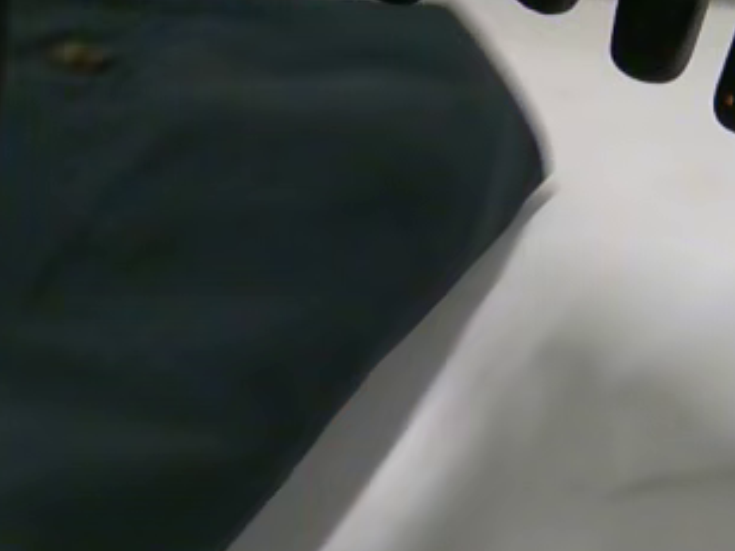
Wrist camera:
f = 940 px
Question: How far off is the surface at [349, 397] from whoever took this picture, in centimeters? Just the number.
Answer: 21.8

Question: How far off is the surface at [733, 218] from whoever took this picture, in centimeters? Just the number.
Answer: 30.4

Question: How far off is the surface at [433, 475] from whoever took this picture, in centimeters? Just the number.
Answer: 19.3

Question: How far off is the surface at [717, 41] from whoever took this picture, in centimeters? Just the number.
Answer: 52.2

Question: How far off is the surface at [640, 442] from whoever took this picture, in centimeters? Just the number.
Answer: 20.1

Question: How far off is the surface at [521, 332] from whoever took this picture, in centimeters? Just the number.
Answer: 24.4

